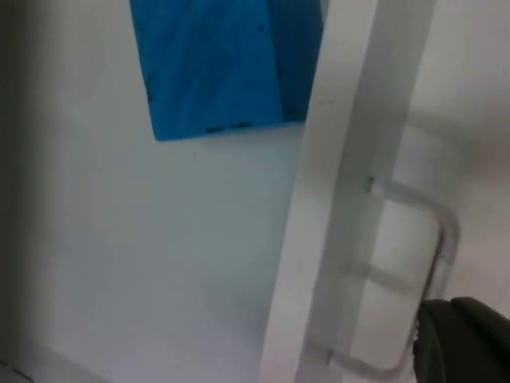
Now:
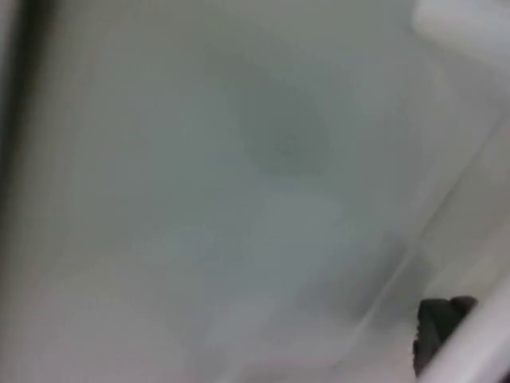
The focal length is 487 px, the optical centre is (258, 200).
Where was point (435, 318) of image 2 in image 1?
on the gripper
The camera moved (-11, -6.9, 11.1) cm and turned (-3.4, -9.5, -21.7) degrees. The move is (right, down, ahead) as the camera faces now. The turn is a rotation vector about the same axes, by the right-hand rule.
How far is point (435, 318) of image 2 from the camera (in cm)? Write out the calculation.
Match in image 1: it moves with the camera, so can't triangulate
Depth ≈ 11.0 cm
